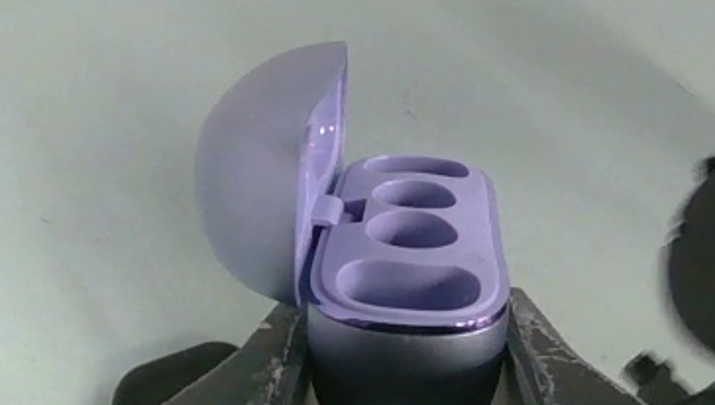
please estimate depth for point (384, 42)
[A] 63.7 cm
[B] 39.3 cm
[A] 63.7 cm
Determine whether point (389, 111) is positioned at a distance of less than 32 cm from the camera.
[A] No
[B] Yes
[A] No
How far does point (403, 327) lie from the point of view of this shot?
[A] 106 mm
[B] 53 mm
[A] 106 mm
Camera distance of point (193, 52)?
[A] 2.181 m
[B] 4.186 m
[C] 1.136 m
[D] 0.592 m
[D] 0.592 m
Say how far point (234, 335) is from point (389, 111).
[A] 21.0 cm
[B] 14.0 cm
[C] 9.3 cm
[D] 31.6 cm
[A] 21.0 cm
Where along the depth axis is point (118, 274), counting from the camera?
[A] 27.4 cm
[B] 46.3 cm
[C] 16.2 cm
[B] 46.3 cm
